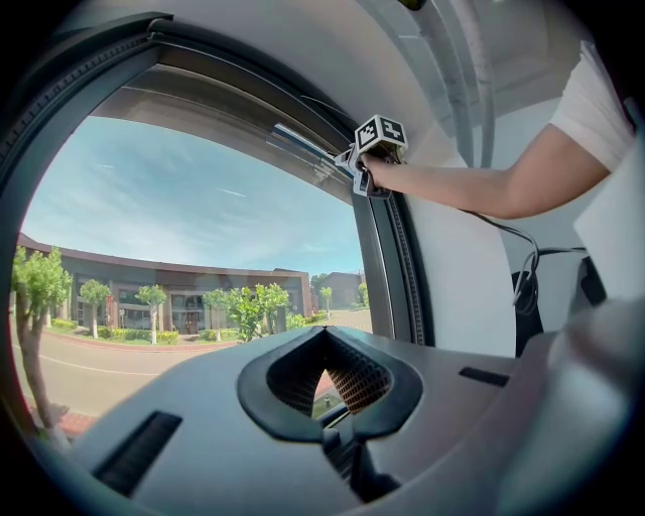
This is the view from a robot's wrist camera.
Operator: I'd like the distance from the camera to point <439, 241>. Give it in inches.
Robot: Roughly 16.3 in.
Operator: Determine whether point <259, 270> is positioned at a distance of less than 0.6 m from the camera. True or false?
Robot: True
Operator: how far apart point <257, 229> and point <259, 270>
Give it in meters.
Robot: It comes to 0.102 m.
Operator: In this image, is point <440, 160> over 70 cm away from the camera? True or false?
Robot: False
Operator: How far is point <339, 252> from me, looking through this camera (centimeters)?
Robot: About 51.6 cm.
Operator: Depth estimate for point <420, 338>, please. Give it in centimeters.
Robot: It's roughly 36.0 cm from the lens.
